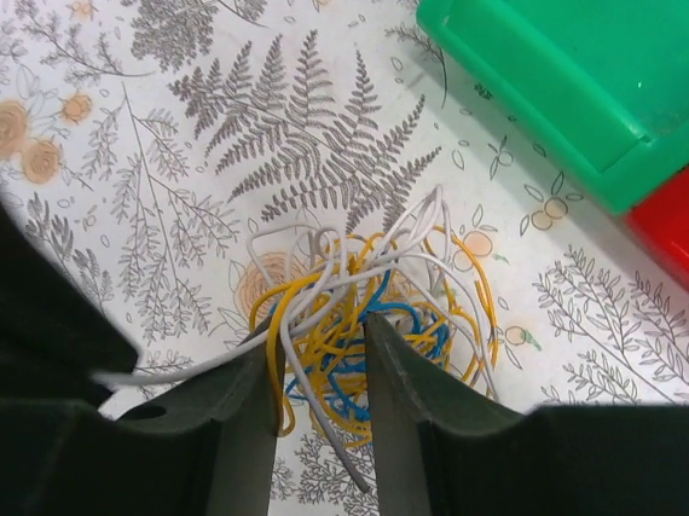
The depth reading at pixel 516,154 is 21.9cm.
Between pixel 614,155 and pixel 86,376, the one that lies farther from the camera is pixel 614,155.
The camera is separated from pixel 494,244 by 21.4cm.
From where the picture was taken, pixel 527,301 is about 20.7cm away.
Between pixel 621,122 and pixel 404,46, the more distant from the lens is pixel 404,46.
